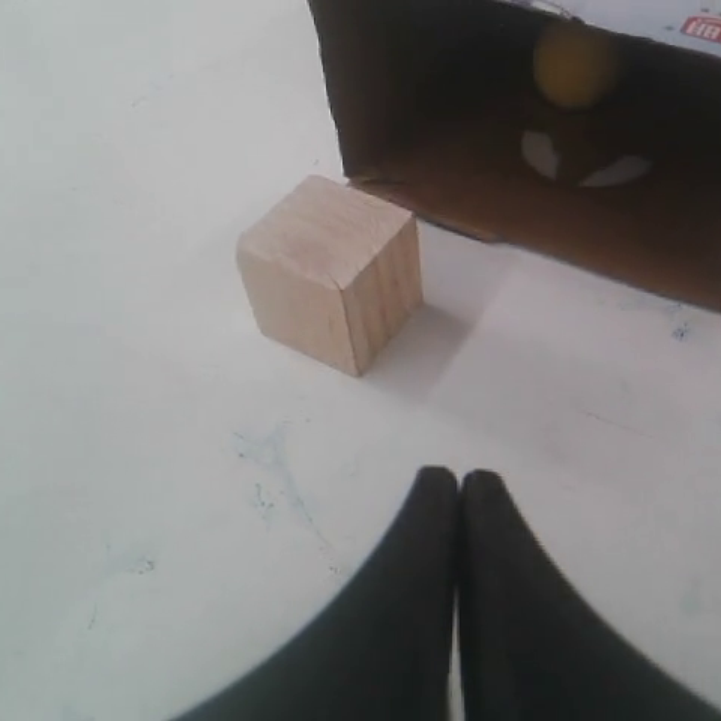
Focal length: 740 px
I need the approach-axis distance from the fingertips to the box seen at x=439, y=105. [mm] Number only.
424

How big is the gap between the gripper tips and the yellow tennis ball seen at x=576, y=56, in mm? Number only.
420

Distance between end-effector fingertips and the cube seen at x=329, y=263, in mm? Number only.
221

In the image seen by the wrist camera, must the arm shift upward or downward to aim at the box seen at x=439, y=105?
up

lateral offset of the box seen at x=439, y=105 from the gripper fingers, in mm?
8 to the left

